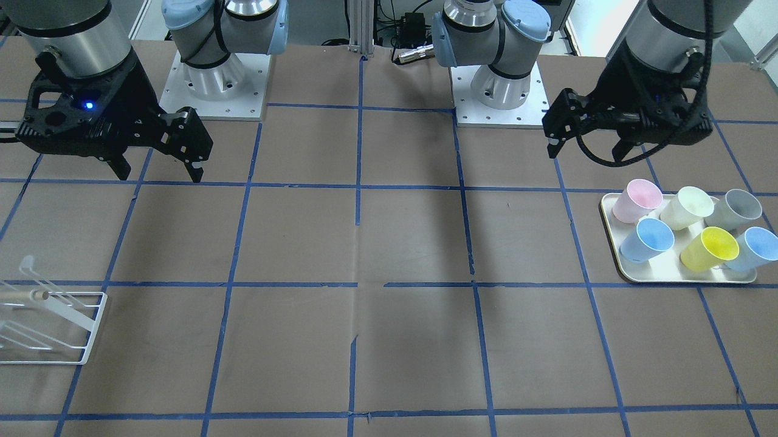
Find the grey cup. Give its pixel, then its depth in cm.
(734, 210), 91.4 cm
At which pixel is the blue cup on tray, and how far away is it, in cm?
(760, 243), 88.3 cm
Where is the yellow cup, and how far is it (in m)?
(713, 247), 0.885 m
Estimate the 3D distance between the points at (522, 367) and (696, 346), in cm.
35.4
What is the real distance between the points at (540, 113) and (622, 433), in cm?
74.2
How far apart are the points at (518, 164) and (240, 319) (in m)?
0.714
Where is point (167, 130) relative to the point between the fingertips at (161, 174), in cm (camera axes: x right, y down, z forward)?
4.7, -3.9, -7.6
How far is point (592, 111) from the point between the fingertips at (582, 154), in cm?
9.8
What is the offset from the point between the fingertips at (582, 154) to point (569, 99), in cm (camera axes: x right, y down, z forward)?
-5.7, -4.8, -9.4
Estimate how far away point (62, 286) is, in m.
0.823
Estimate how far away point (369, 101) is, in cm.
110.5
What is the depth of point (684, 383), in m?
0.784
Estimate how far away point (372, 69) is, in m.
1.163
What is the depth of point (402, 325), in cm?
81.7
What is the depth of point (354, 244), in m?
0.896
